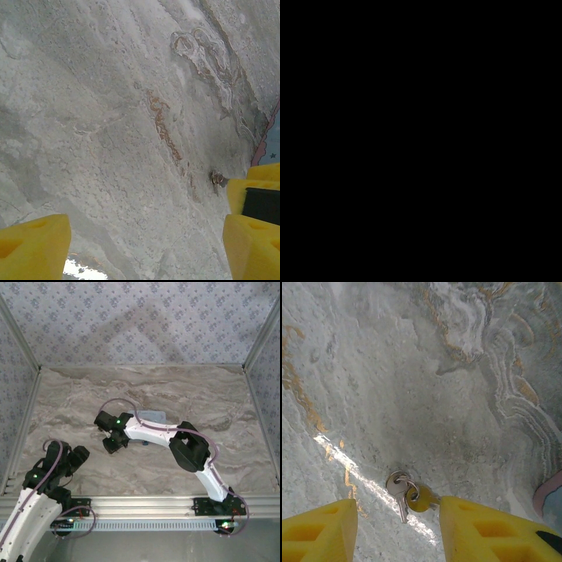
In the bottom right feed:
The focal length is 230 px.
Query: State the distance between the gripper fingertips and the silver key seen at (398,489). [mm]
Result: The gap is 31 mm.
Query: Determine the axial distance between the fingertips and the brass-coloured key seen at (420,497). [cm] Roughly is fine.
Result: Around 2 cm forward.
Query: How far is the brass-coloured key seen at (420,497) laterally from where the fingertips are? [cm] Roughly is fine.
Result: 1 cm right.
